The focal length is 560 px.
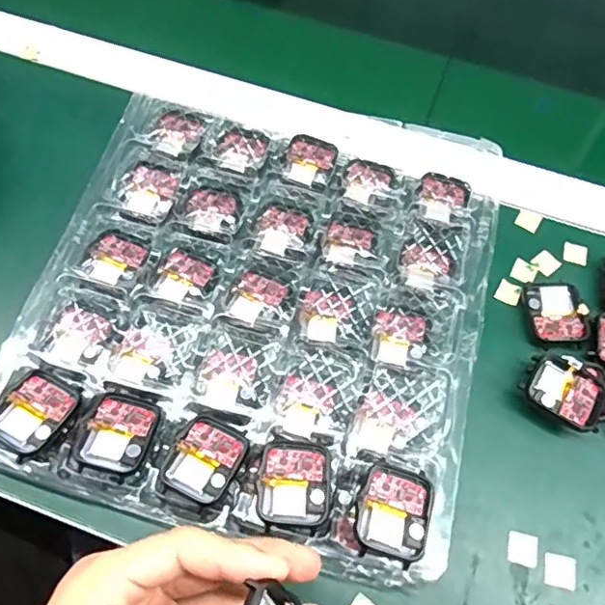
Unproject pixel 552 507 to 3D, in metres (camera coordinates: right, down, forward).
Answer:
(0.142, 0.116, 0.321)

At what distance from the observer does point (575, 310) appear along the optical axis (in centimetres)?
36.7

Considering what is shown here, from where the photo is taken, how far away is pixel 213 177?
39.8 cm

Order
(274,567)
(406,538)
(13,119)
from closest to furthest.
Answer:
1. (274,567)
2. (406,538)
3. (13,119)

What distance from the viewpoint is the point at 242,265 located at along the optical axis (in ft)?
1.209

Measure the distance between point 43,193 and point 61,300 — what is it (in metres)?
0.108

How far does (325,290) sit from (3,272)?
0.219 m

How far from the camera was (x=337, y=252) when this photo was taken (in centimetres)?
37.5

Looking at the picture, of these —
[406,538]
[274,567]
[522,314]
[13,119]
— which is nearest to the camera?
[274,567]

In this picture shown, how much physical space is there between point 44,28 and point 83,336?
31.4cm

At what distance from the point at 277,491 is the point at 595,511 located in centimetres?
18.3

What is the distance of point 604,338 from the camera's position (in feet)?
1.183

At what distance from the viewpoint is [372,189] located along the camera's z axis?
395 mm

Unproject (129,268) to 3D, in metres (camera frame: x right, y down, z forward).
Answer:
(-0.113, -0.022, 0.369)

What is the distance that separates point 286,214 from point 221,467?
17.3cm

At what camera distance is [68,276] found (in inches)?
14.05

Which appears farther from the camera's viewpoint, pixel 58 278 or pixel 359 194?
pixel 359 194

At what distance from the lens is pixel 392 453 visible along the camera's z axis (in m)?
0.316

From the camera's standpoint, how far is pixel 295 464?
0.303 m

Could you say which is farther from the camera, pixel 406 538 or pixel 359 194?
pixel 359 194

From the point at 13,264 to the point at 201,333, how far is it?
0.492 ft

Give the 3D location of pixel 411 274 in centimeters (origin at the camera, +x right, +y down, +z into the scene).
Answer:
(7.1, -1.8, 36.5)

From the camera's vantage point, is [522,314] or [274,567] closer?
[274,567]
